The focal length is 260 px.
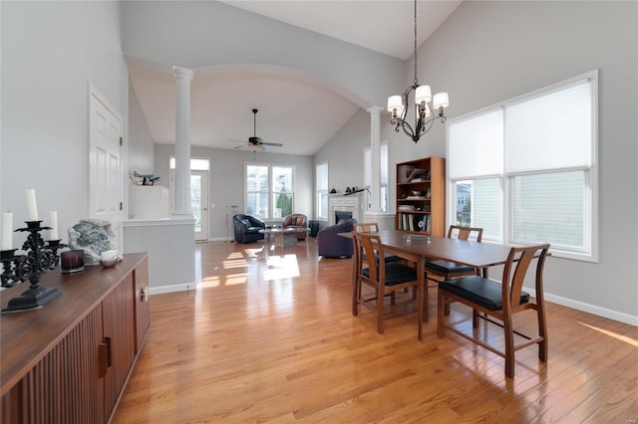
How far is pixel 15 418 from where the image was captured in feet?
2.29

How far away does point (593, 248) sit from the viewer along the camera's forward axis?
8.80ft

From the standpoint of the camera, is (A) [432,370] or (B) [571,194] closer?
(A) [432,370]

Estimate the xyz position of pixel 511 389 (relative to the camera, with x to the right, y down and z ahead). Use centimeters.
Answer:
(119, 110, 162)

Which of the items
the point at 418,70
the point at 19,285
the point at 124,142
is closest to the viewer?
the point at 19,285

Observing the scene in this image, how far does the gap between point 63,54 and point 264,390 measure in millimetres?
2733

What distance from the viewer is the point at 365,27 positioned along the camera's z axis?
4.20 meters

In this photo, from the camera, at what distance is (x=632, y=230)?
244 centimetres

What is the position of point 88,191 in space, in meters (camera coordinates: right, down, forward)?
(-2.03, -0.18, 2.32)

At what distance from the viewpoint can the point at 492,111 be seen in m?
3.63

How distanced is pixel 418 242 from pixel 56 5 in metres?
3.40

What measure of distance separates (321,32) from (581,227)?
4333 mm

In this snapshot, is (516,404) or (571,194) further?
(571,194)

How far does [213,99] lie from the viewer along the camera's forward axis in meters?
5.48

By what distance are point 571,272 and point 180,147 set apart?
4.82m

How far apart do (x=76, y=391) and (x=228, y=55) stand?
12.7 feet

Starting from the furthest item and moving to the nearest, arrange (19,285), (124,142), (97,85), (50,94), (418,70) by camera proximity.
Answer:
(418,70) > (124,142) > (97,85) > (50,94) > (19,285)

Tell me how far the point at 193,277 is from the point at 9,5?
9.24 ft

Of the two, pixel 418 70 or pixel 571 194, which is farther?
pixel 418 70

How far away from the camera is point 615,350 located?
2.02 m

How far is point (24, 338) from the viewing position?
2.74 ft

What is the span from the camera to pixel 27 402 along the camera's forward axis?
2.42 ft

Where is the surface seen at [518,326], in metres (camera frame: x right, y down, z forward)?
(1.82, 1.05, 2.40)
